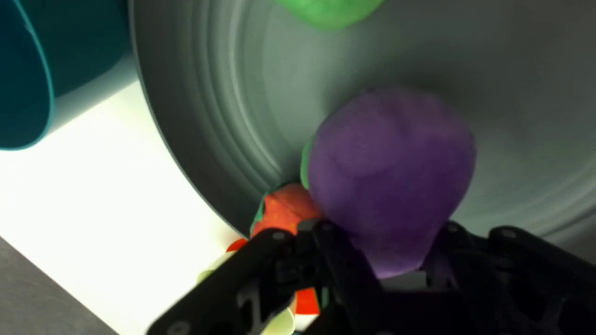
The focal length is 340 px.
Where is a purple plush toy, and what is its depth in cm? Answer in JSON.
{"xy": [391, 153], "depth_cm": 11.7}
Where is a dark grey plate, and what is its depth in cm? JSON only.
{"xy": [289, 92], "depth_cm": 18.3}
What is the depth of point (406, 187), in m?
0.118
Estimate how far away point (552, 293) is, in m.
0.101
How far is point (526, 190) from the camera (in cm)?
17.5
